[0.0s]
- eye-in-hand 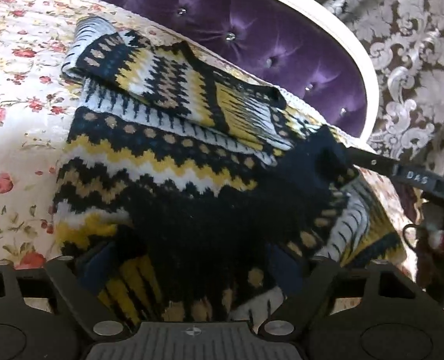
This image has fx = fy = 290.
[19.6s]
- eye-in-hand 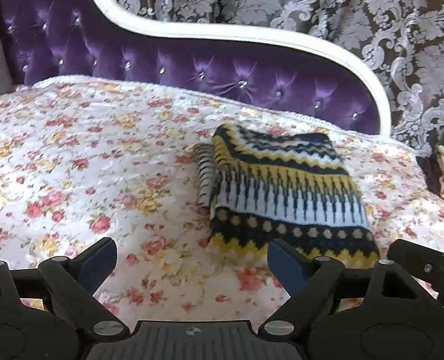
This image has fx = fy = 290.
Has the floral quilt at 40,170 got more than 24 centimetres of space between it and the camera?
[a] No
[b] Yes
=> [b] Yes
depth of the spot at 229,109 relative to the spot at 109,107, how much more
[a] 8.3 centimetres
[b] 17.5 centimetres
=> [a] 8.3 centimetres
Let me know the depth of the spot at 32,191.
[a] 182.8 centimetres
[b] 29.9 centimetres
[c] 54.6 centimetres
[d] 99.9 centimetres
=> [b] 29.9 centimetres
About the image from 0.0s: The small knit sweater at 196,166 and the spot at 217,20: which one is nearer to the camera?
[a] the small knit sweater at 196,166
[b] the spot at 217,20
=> [a] the small knit sweater at 196,166
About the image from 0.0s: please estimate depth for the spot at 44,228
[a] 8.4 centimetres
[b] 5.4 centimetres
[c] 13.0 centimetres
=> [c] 13.0 centimetres
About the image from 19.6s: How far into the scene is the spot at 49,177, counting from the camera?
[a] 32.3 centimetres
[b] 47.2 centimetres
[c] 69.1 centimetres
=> [a] 32.3 centimetres
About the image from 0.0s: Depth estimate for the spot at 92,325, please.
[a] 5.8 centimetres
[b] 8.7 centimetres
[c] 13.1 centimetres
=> [a] 5.8 centimetres
